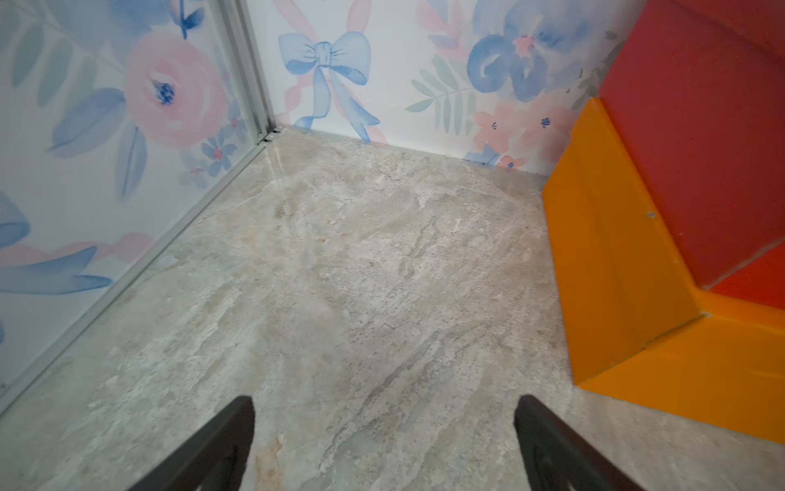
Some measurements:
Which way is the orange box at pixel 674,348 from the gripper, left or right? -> right
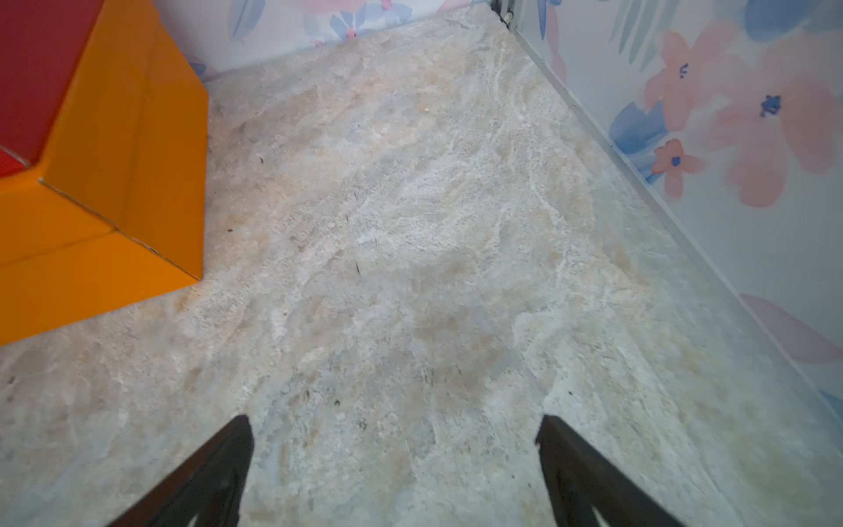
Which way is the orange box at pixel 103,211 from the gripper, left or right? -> left
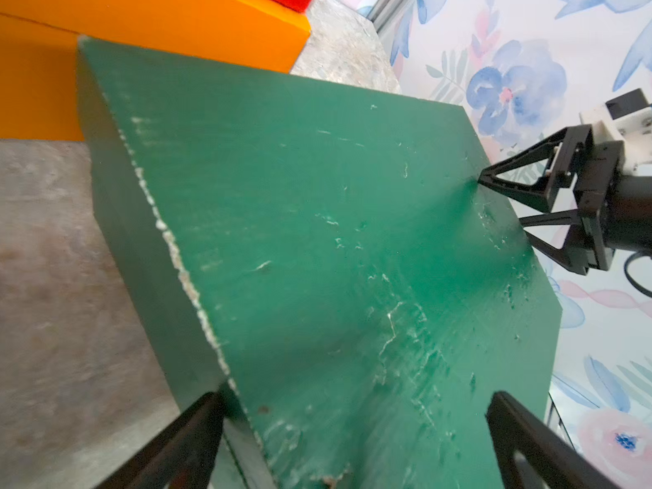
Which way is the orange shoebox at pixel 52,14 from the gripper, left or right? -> left
